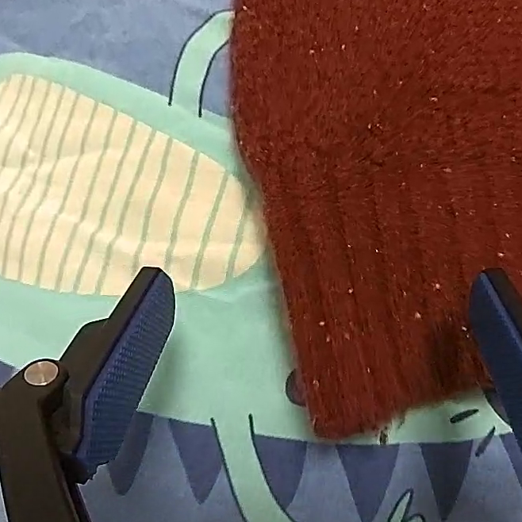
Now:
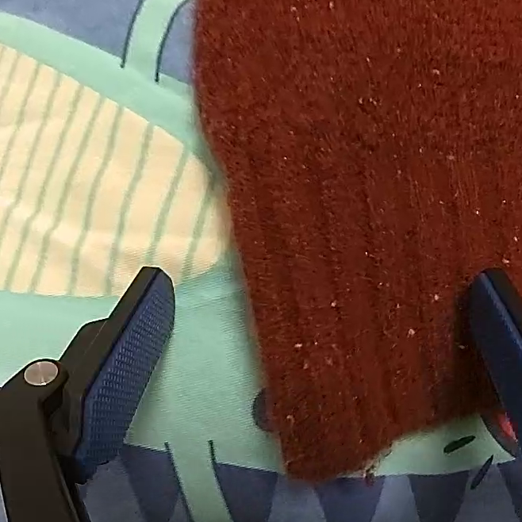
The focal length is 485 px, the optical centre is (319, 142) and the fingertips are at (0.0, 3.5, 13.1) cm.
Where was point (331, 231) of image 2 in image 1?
[347, 231]
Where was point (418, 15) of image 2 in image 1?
[417, 52]
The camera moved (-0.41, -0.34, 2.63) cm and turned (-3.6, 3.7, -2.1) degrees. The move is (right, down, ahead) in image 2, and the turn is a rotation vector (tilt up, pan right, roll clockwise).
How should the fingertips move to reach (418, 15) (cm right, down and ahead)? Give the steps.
Same point in image 1: (417, 52)
Lens distortion: small
Corrected for the turn = (417, 52) rotated by (3.6, -3.7, 2.1) degrees = (390, 24)
Disparity in x = 390 - 418 = -28 px
Pixels from centre = 390 - 319 = 71 px
Depth = (focal length * move right - pixels from centre * move ahead) / disparity = (485 * (-0.41) - 71 * 2.63) / (-28) = (-198.85 - 186.73) / (-28) = -385.58 / (-28) = 13.8 cm
Right of the camera: about 2.9 cm
Down from the camera: about -3.8 cm
From the fingertips = (right, down, depth) - fingertips = (2.9, -3.8, 13.8) - (0.0, 3.5, 13.1) = (2.9, -7.3, 0.7) cm
Would the fingertips close on that exact spot? no
